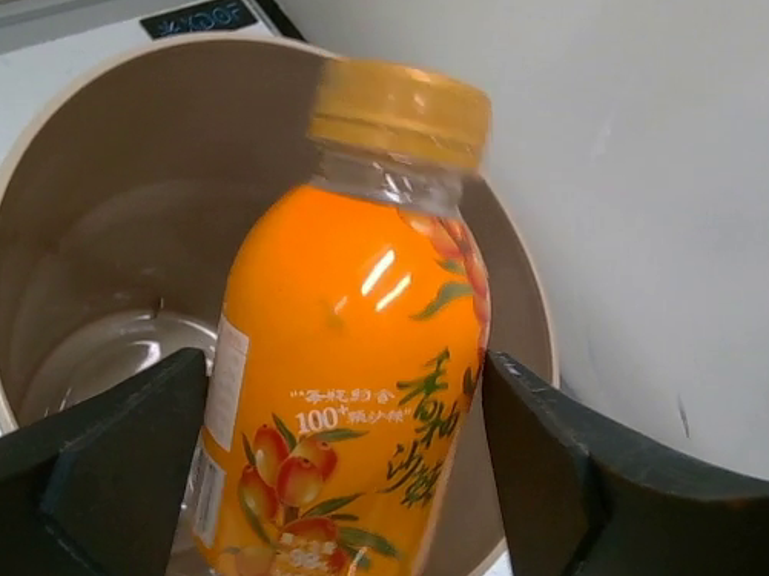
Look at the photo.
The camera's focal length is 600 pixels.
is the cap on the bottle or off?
The cap is on.

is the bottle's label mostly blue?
No, it's mostly orange.

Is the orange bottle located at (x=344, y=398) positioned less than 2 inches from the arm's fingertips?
yes

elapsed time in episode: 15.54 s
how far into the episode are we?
15.54 s

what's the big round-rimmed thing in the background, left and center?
a bin

